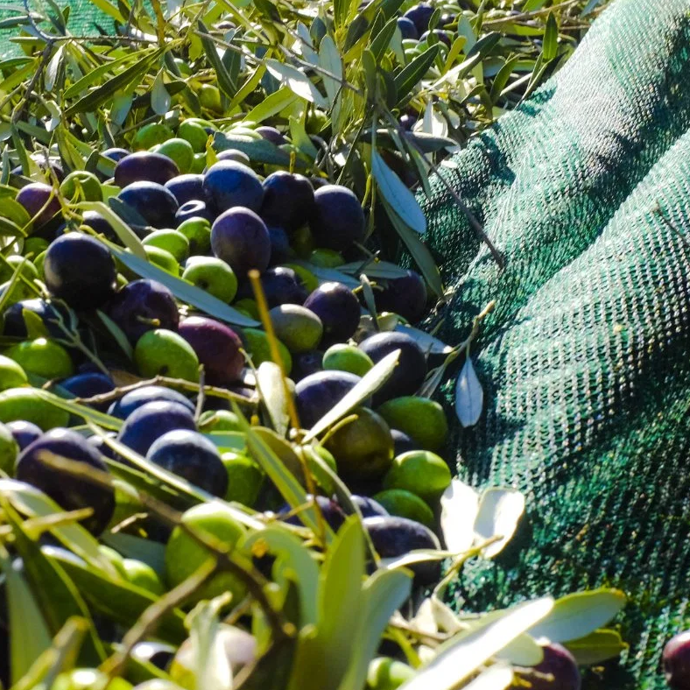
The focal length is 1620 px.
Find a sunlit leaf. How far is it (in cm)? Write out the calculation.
Pixel: (468, 394)
Edge pixels: (468, 356), (468, 426)
Size in the image = 426 − 356 = 70 px
Physical size ≈ 2.0 cm
Distance = focal length × physical size ÷ size in the image = 1620 × 2.0 ÷ 70 = 46.3 cm
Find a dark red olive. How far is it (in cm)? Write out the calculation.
Pixel: (69, 480)
Edge pixels: (34, 440), (111, 518)
Size in the image = √((111 − 34)² + (518 − 440)²) = 110 px
Physical size ≈ 2.3 cm
Distance = focal length × physical size ÷ size in the image = 1620 × 2.3 ÷ 110 = 33.9 cm
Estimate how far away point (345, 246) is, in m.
0.546
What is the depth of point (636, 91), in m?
0.610
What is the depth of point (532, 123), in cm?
61.8
